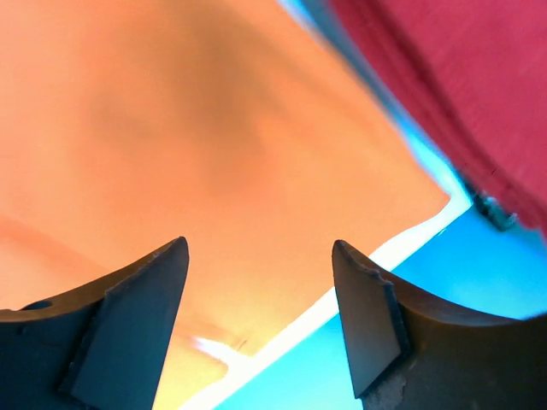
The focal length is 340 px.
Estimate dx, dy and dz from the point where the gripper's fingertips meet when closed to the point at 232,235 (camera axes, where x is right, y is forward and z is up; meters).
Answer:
(-0.023, 0.095, -0.002)

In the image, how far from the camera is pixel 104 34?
0.538ft

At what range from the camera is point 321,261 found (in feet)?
0.92

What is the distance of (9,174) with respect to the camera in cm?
18.7

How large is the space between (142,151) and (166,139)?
0.02m

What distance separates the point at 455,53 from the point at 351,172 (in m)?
0.10

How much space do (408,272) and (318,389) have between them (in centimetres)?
18.1

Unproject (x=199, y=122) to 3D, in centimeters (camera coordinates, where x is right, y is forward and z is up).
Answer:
(-4.4, 19.7, 5.2)

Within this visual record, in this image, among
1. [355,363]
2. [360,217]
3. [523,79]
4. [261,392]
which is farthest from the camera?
[261,392]

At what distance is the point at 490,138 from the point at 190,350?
0.28m

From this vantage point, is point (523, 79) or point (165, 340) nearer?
point (165, 340)

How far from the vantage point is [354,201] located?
0.25 meters

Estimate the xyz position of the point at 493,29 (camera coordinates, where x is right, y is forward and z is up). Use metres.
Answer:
(0.098, 0.147, 0.081)

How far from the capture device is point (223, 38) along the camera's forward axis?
0.582ft

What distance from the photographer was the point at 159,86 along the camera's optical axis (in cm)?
18.2

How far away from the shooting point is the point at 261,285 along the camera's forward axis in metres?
0.28

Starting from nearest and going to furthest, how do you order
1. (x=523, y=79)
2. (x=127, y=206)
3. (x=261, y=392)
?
(x=523, y=79) → (x=127, y=206) → (x=261, y=392)

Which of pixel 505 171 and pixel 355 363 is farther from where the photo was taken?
pixel 505 171

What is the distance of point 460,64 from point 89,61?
0.18 meters

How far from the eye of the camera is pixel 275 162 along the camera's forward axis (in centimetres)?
22.2

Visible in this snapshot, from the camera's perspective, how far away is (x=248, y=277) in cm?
26.8

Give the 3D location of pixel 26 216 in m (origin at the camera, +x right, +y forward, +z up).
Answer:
(-0.151, 0.202, -0.004)

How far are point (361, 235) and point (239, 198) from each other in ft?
0.36

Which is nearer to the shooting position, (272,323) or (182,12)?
(182,12)

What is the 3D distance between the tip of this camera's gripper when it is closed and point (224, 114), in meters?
0.09

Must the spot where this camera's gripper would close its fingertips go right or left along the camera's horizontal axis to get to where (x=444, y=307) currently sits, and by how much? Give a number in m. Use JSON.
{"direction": "right", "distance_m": 0.046}

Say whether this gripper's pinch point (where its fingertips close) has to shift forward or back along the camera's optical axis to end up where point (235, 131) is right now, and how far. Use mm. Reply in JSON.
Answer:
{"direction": "forward", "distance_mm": 56}
